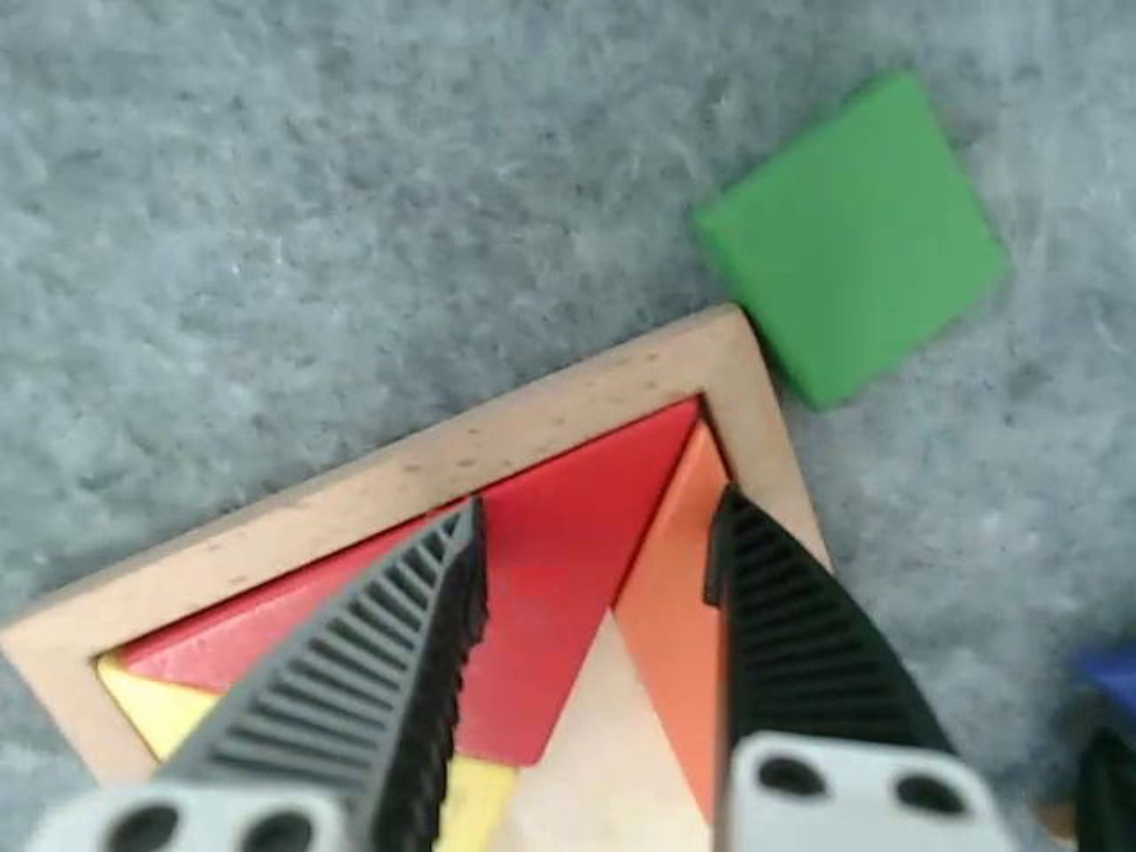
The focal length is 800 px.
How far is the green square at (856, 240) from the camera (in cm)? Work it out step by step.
Physical span ≈ 3.6 cm
Edge pixels: (788, 146), (928, 338)
Span in pixels = √((928 - 788)² + (338 - 146)²) = 238 px
Distance = focal length · physical span / span in pixels = 800 · 3.6 / 238 = 12.1 cm
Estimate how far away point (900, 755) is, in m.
0.074
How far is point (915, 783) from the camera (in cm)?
7.3
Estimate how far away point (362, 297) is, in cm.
11.6
